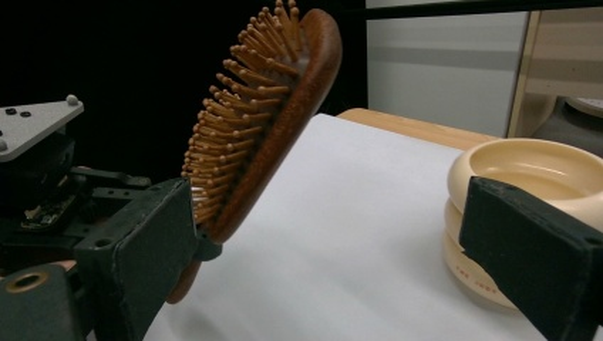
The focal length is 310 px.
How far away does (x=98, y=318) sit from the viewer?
2.47 inches

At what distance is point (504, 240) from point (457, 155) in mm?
365

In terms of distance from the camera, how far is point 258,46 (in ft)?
0.499

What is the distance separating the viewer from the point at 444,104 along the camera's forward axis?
1457mm

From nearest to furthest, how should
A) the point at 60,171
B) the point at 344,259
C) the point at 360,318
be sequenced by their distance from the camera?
the point at 60,171 → the point at 360,318 → the point at 344,259

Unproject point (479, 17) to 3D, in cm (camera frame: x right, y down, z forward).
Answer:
(70.0, -59.6, 119.7)

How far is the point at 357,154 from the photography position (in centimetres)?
46.0

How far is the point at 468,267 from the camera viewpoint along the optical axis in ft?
0.765

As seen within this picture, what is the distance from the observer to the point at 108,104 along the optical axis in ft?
3.449

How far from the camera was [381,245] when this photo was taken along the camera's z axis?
0.993 feet

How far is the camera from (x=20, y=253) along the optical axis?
0.536 ft

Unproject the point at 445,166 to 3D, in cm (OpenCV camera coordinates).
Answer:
(18.6, -0.4, 39.4)

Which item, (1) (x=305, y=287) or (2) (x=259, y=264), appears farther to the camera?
(2) (x=259, y=264)

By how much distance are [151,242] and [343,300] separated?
219mm

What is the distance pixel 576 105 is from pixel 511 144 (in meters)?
1.822

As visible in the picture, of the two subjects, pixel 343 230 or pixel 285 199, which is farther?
pixel 285 199

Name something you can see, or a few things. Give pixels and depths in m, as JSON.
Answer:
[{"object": "brush", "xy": [262, 120], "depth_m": 0.142}, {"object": "bowl", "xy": [528, 176], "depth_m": 0.233}]

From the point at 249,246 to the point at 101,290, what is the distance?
27.8 cm
